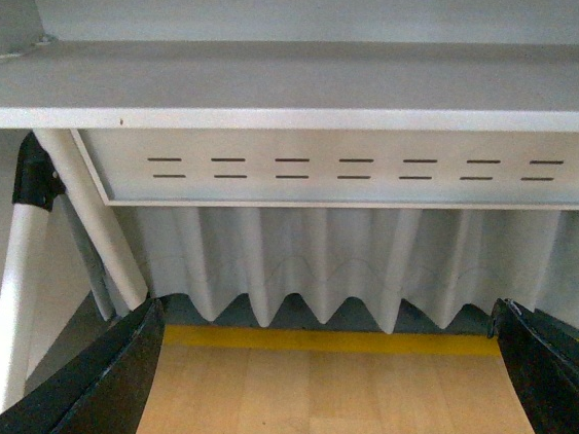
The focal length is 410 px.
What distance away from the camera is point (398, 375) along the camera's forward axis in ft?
2.33

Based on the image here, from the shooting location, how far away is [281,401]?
69.1cm

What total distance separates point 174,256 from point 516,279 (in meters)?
0.59

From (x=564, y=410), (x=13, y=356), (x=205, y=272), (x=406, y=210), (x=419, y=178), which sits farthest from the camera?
(x=205, y=272)

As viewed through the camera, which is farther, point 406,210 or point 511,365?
point 406,210

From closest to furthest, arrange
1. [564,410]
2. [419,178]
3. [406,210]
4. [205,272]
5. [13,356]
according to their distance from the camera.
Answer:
[564,410] → [13,356] → [419,178] → [406,210] → [205,272]

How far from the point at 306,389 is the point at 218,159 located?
1.401 ft

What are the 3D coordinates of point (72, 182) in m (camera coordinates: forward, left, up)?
(0.520, 0.278, 0.044)

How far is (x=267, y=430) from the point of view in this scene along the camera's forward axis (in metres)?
0.65

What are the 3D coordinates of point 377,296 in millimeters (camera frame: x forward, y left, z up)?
(773, -166, -150)

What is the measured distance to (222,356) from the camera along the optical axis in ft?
2.41

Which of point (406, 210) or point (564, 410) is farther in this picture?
point (406, 210)

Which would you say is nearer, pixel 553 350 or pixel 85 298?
pixel 553 350

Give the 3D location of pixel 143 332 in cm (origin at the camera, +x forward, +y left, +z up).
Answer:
(8.7, 3.1, -2.5)

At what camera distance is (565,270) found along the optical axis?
70.9 centimetres

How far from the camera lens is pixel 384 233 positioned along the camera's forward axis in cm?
71.3

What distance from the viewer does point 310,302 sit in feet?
2.68

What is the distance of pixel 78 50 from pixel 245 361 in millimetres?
549

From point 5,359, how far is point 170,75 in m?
0.36

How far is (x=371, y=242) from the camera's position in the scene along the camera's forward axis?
722mm

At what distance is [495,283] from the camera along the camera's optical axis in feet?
2.39

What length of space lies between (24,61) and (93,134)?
105 mm

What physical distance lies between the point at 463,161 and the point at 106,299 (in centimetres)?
66.0
